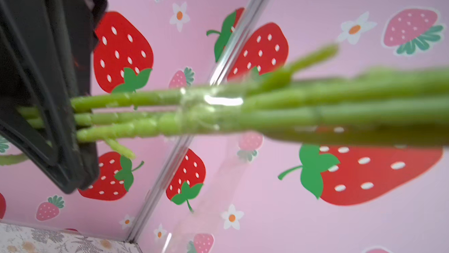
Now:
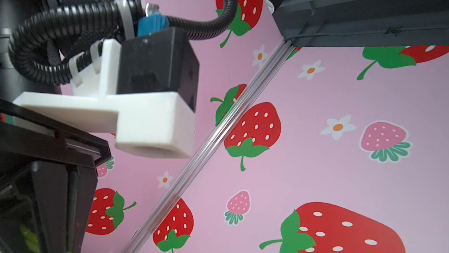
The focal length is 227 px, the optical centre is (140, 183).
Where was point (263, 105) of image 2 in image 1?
[265, 27]
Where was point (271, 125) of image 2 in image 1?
[277, 48]
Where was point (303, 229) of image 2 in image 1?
[324, 149]
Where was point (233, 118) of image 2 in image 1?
[234, 50]
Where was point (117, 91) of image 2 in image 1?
moved
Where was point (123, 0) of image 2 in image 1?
moved
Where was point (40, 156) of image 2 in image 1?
moved
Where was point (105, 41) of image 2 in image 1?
moved
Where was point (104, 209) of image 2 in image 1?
[112, 173]
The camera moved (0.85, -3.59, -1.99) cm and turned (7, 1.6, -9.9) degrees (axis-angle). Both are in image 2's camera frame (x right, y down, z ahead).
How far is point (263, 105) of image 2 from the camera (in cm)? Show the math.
Same point in image 1: (265, 27)
Lens distortion: small, but non-square pixels can throw off triangulation
Depth ≈ 71.9 cm
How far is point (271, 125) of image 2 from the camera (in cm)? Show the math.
Same point in image 1: (277, 48)
Lens distortion: small, but non-square pixels can throw off triangulation
Depth ≈ 66.4 cm
